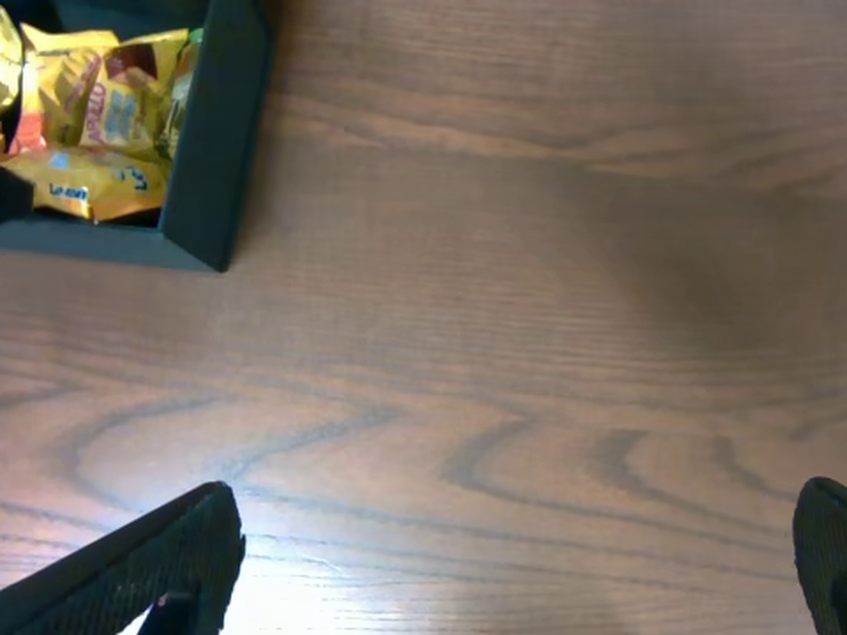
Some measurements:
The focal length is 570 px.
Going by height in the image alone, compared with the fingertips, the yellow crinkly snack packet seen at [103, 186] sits higher.
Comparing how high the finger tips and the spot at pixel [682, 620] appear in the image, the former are higher.
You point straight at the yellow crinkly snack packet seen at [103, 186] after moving 21.4 cm to the left and 0.9 cm up.
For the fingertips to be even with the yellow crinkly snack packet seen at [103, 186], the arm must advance 22.6 cm.
